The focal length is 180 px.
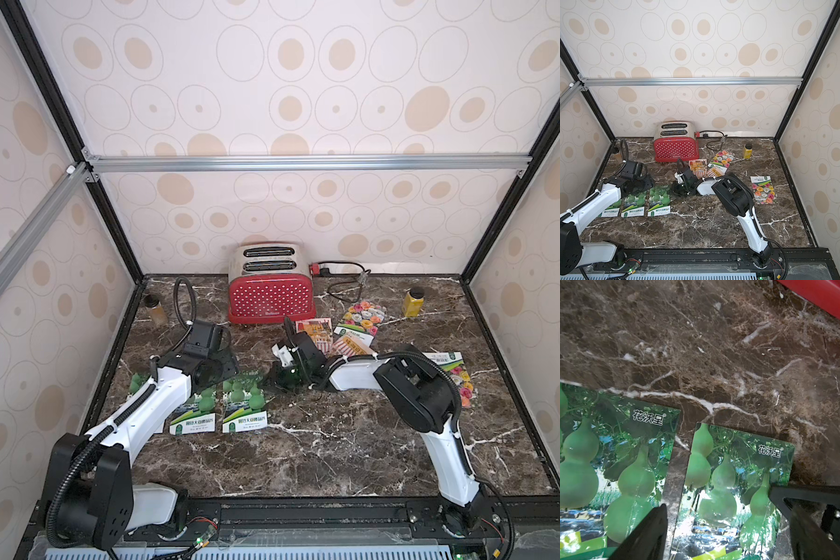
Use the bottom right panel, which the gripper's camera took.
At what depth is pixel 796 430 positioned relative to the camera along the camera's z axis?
0.670 ft

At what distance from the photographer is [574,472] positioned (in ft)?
0.56

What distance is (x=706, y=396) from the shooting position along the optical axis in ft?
0.62

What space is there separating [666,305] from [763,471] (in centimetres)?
19.3

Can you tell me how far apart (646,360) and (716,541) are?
188 mm

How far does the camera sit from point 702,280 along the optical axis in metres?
0.19

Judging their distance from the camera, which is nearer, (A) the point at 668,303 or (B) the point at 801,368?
(A) the point at 668,303

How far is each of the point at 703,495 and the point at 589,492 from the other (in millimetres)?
100

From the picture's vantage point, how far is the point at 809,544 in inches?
2.67

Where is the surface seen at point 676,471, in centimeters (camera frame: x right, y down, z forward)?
(-2.1, 4.8, 18.7)

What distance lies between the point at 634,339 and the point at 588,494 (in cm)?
13.6

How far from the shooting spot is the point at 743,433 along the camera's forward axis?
0.631ft

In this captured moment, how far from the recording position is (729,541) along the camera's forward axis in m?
0.19

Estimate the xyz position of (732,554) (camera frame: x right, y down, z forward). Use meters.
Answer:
(0.036, 0.135, 0.191)

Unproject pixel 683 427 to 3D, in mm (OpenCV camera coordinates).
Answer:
(-15, 7, 187)

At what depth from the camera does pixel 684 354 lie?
0.19 meters

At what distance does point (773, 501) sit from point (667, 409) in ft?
0.48

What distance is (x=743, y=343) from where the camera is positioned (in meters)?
0.20

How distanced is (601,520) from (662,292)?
0.21 m

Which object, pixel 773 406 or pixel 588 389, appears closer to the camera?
pixel 588 389

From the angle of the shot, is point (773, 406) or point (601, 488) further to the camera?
point (773, 406)
